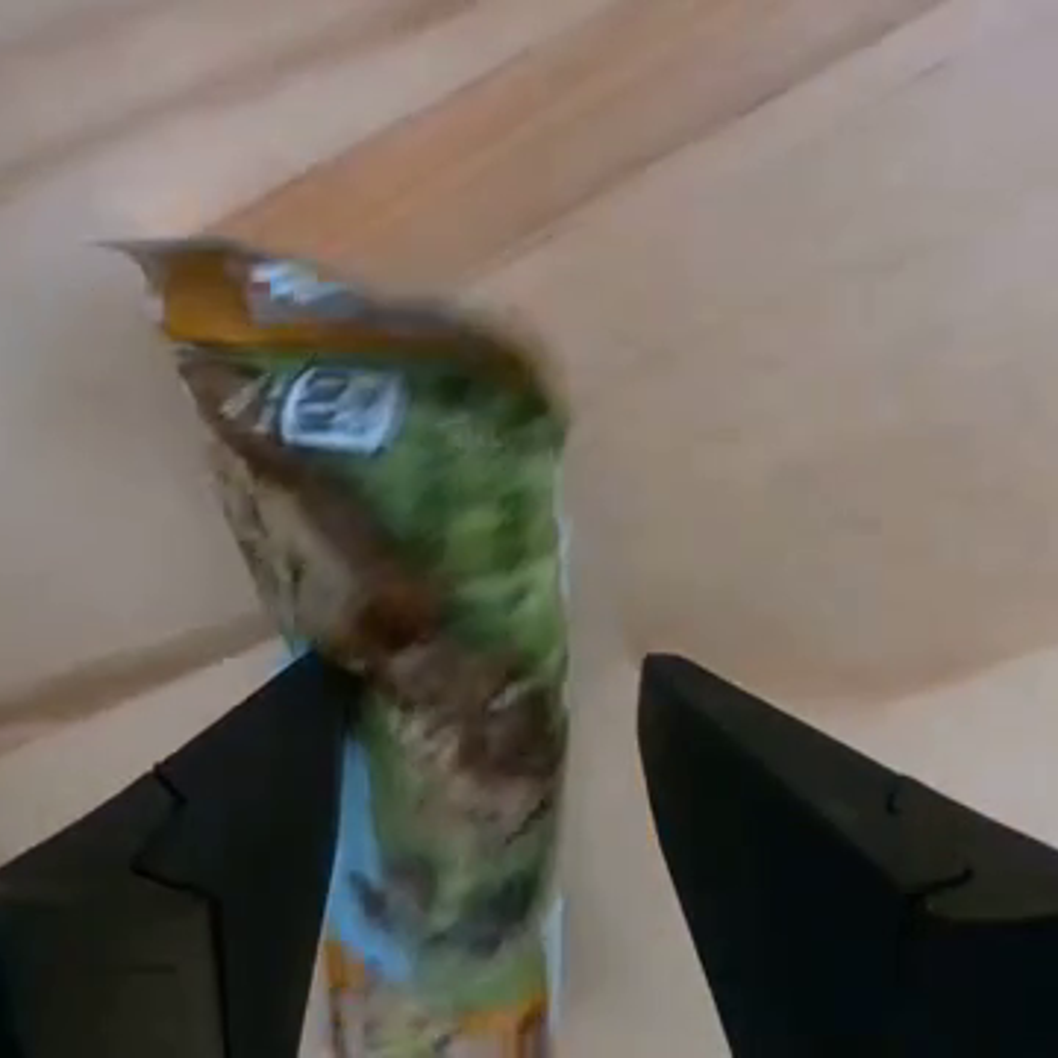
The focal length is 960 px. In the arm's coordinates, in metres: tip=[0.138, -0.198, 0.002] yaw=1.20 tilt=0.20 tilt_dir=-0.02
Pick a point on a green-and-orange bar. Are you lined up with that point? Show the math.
Green-and-orange bar: at (409, 559)
Spot straight below the gripper: (506, 704)
Gap right in the picture: about -0.011 m
Gap up in the picture: about 0.022 m
Picture right, in the arm's axes = (cos(yaw), sin(yaw)) = (cos(1.20), sin(1.20)) = (0.362, 0.932)
Picture up, in the arm's axes = (-sin(yaw), cos(yaw)) = (-0.932, 0.362)
Move = gap right * picture right + gap up * picture up = -0.011 * (0.362, 0.932) + 0.022 * (-0.932, 0.362) = (-0.024, -0.002) m
Goal = tip + move = (0.138, -0.198) + (-0.024, -0.002) = (0.114, -0.200) m
Length of the move = sqrt((-0.024)^2 + (-0.002)^2) = 0.024 m
Lined up (within 0.02 m)? 0.024 >= 0.02, so no
